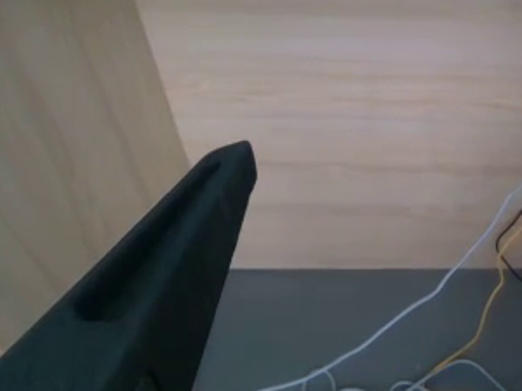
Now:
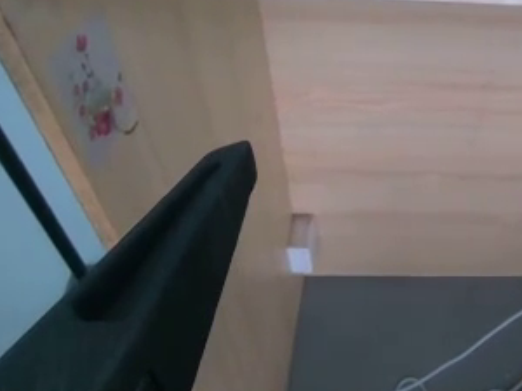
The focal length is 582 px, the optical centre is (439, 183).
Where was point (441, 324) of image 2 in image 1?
[356, 315]
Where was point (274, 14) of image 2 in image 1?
[148, 0]
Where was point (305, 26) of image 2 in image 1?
[180, 15]
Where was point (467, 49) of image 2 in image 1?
[345, 37]
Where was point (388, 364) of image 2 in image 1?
[299, 353]
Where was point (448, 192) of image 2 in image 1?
[352, 182]
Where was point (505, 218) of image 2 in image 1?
[415, 208]
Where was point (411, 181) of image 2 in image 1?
[314, 171]
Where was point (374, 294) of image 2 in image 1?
[293, 285]
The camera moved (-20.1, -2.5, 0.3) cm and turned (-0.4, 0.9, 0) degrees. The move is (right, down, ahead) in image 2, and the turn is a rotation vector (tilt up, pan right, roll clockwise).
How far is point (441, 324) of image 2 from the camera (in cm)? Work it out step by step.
Same point in image 1: (356, 315)
Lens distortion: small
Corrected for the turn = (356, 315) rotated by (0.4, -0.9, 0) degrees = (347, 311)
Disparity in x = 347 - 441 = -94 px
Pixels from centre = 347 - 439 = -92 px
Depth = (focal length × move right - pixels from centre × move ahead) / disparity = (582 × (-20.1) - (-92) × 0.3) / (-94) = (-11698.2 - (-27.6)) / (-94) = -11670.6 / (-94) = 124.2 cm
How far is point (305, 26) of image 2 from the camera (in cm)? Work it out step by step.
Same point in image 1: (180, 15)
Lens distortion: small
Corrected for the turn = (180, 15) rotated by (0.4, -0.9, 0) degrees = (168, 9)
Disparity in x = 168 - 305 = -137 px
Pixels from centre = 168 - 439 = -271 px
Depth = (focal length × move right - pixels from centre × move ahead) / disparity = (582 × (-20.1) - (-271) × 0.3) / (-137) = (-11698.2 - (-81.3)) / (-137) = -11616.9 / (-137) = 84.8 cm
